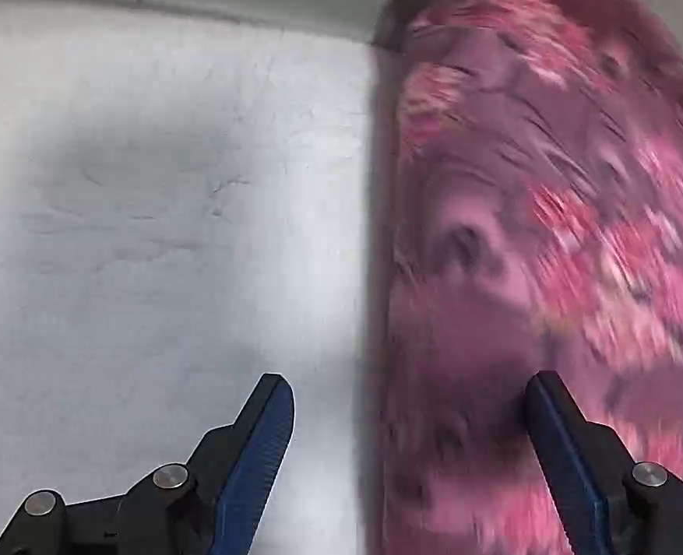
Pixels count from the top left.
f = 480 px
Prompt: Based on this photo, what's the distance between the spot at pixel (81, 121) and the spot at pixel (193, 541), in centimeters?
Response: approx 16.5 centimeters

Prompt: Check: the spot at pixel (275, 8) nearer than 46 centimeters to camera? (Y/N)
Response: Y

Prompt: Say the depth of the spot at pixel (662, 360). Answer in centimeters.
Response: 13.5 centimeters, roughly.

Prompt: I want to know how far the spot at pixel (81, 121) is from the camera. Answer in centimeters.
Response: 16.8 centimeters, roughly.

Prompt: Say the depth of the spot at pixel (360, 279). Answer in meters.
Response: Maybe 0.171 meters.

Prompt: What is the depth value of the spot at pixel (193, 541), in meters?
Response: Its depth is about 0.069 meters.

